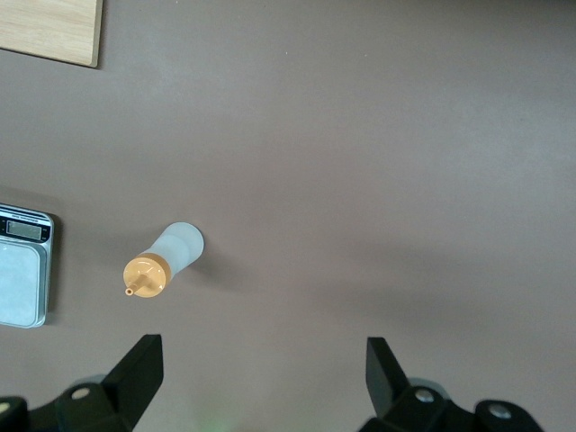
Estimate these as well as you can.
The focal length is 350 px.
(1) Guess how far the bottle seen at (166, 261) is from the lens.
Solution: The camera sees the bottle seen at (166, 261) at a depth of 44.2 centimetres.
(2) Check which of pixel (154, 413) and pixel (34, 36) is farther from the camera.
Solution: Of pixel (154, 413) and pixel (34, 36), the more remote from the camera is pixel (154, 413).
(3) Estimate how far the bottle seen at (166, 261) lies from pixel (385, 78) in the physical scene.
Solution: The bottle seen at (166, 261) lies at a distance from pixel (385, 78) of about 41.1 centimetres.
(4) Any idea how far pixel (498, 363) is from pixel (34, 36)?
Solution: The distance from pixel (498, 363) to pixel (34, 36) is 92.4 centimetres.
